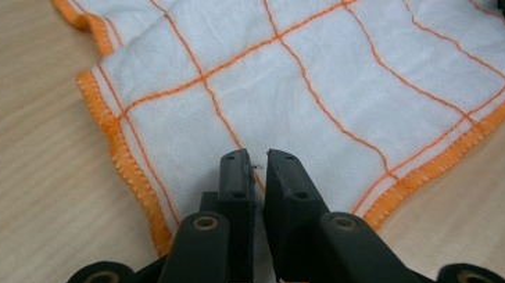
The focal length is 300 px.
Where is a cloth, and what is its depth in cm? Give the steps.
Position in the image: (323, 76)
Endpoints: (101, 127), (494, 127)
Size in the image = 494 - 101 = 393 px
Real size: about 17.0 cm
Distance = focal length * real size / size in the image = 300 * 17.0 / 393 = 13.0 cm
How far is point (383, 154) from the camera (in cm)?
11.2
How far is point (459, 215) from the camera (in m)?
0.113
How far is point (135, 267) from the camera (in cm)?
9.8
